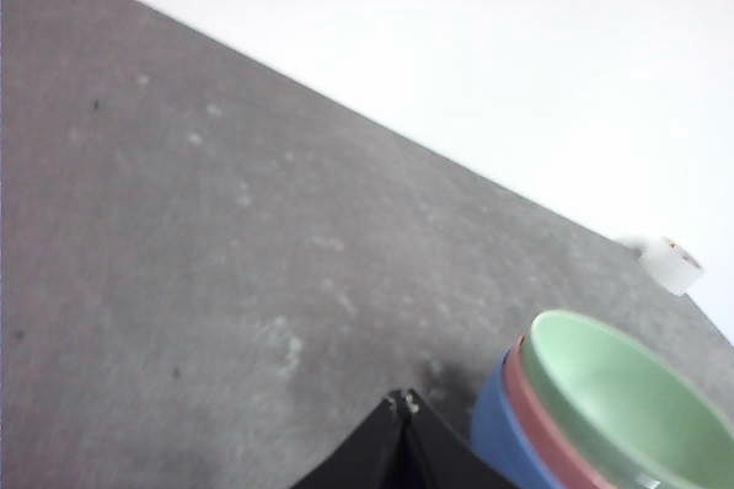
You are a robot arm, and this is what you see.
* **forward reach from fingertips to the blue bowl near (498, 441):** 6.1 in
* **the red bowl near (583, 482) z distance from camera:** 11.1 in
* **lateral gap from the jaws to the blue bowl near (498, 441):** 2.2 in to the right
* **jaw tips to the green bowl near (632, 417) forward along the approach axis:** 9.0 in
